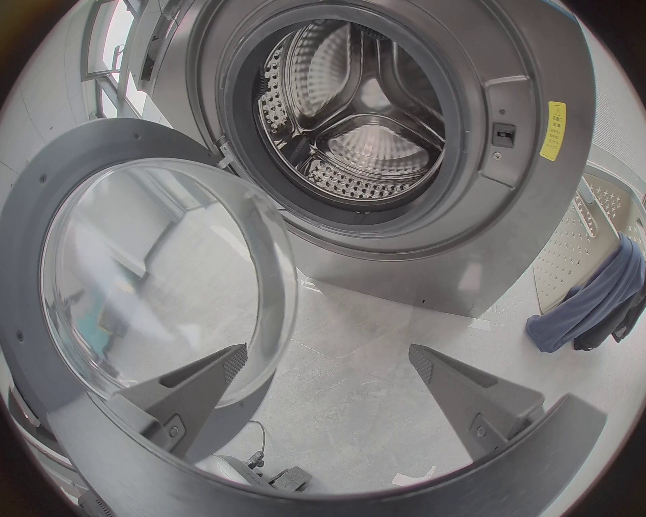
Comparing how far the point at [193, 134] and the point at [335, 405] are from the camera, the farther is the point at [335, 405].
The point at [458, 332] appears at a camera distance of 38 cm.
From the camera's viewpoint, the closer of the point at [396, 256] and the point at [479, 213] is the point at [479, 213].
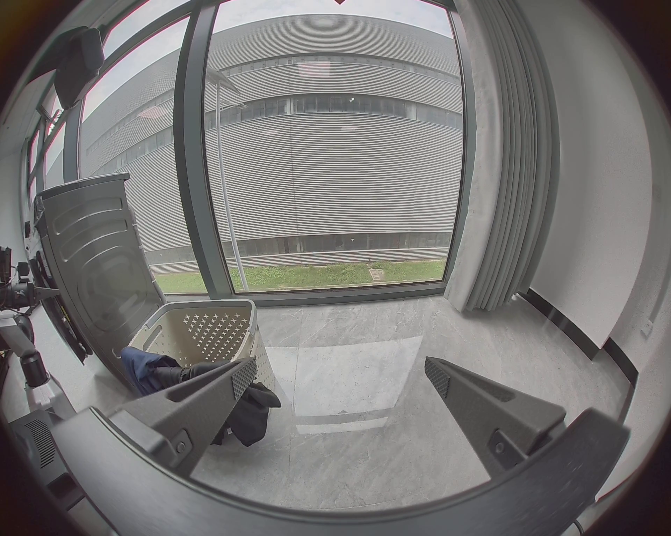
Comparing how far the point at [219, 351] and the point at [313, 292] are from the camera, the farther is the point at [313, 292].
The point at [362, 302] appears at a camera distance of 108 cm.
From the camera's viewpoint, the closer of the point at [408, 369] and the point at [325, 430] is the point at [325, 430].
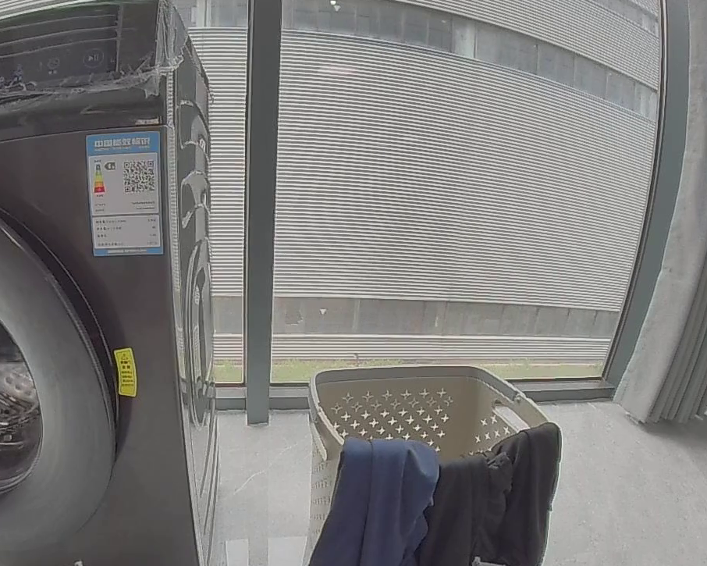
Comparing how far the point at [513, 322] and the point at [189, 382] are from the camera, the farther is the point at [513, 322].
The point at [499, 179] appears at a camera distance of 130 cm.
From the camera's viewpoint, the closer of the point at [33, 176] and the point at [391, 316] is the point at [33, 176].
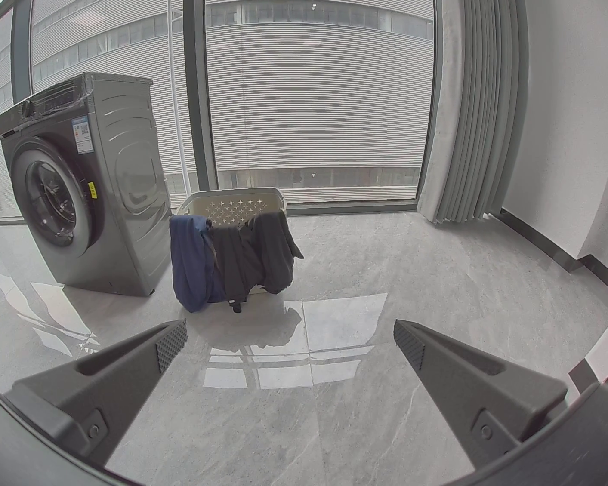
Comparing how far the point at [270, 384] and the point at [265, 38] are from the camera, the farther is the point at [265, 38].
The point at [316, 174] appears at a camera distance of 140 cm.
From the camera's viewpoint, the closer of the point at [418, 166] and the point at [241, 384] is the point at [241, 384].
